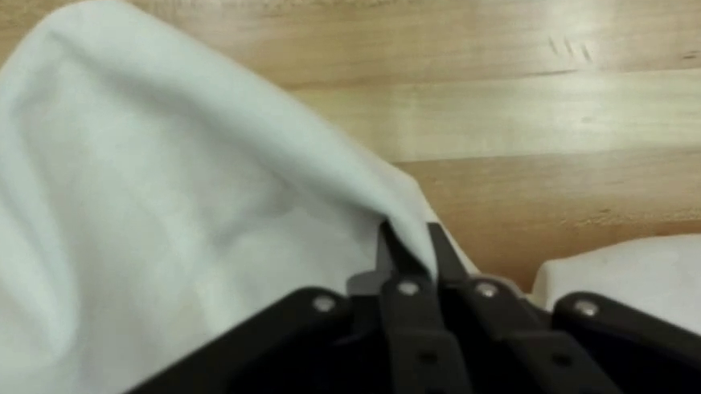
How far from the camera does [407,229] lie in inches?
6.23

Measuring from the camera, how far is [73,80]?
185 mm

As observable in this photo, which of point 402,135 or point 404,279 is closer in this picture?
point 404,279

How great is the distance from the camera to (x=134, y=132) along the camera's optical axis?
192 mm

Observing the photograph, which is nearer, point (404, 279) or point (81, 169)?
point (404, 279)

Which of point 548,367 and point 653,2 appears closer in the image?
point 548,367

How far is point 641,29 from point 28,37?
198 millimetres

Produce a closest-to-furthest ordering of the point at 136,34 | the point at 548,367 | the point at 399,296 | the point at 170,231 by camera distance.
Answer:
the point at 548,367 → the point at 399,296 → the point at 136,34 → the point at 170,231

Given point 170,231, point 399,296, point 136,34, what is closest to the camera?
point 399,296

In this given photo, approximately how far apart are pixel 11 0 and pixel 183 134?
2.76 inches

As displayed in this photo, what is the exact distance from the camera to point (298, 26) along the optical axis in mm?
194

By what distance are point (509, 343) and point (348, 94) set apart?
0.12 m

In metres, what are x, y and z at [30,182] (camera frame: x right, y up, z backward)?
(-0.106, 0.005, -0.189)

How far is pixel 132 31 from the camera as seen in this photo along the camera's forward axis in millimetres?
176

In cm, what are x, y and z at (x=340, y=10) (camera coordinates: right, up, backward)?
(-0.4, 6.2, -19.4)

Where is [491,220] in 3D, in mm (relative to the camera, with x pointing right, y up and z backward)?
(50, -8, -213)

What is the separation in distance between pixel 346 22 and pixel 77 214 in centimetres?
11.1

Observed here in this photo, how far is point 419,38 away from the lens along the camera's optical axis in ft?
0.65

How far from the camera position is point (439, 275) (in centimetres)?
14.0

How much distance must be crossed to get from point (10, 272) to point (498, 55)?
0.18 meters

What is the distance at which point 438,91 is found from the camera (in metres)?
0.20

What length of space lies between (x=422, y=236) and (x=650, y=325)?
57 mm

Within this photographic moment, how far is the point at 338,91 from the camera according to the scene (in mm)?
200
